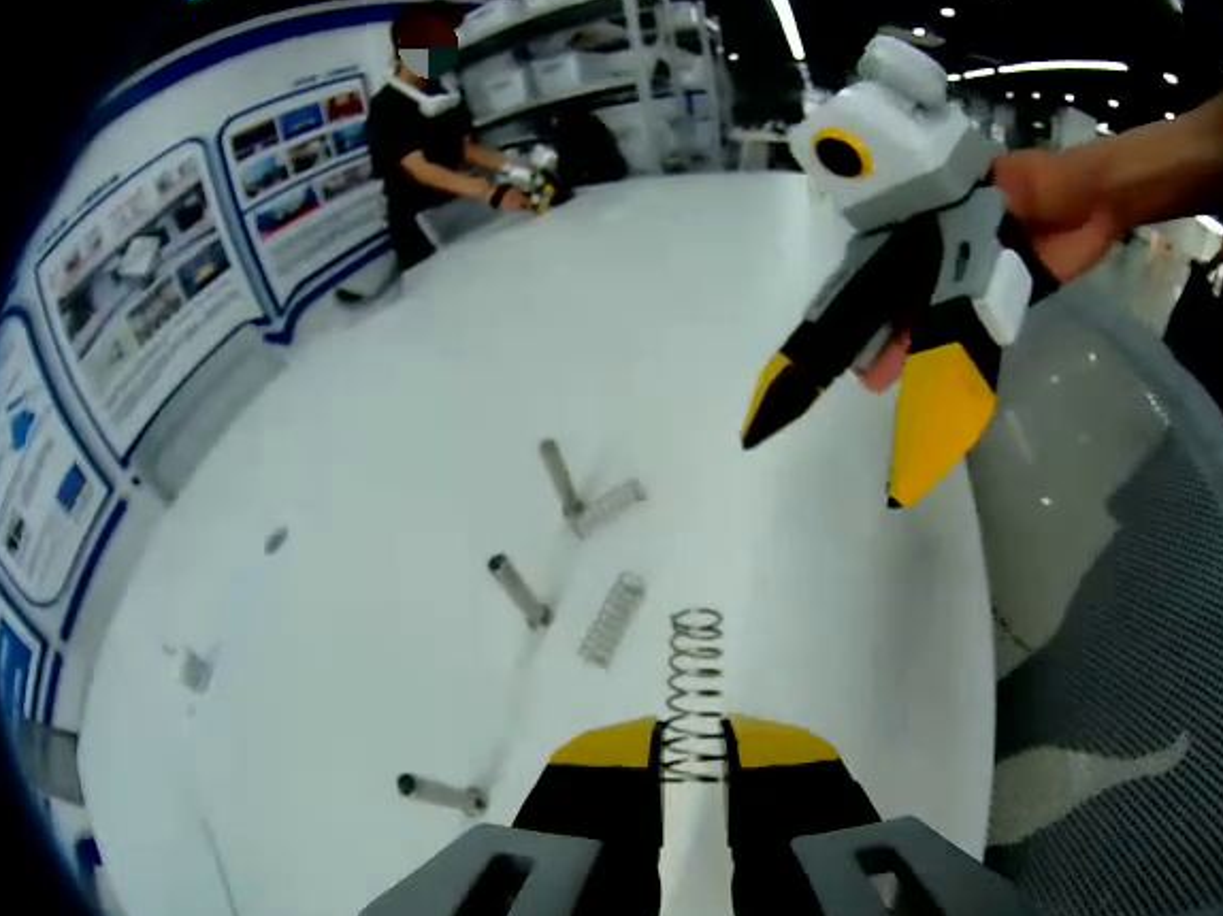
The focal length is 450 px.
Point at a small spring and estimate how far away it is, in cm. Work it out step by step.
Position in the image: (623, 599)
Opposite edges: (590, 661), (636, 576)
Apparent size = √((636 − 590)² + (661 − 576)²) = 97 px
True size ≈ 5.2 cm
Depth = focal length × true size / apparent size = 450 × 5.2 / 97 = 24.1 cm
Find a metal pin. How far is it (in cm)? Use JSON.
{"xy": [537, 614], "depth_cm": 23.4}
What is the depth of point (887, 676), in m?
0.198
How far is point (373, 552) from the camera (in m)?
0.292
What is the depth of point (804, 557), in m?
0.251
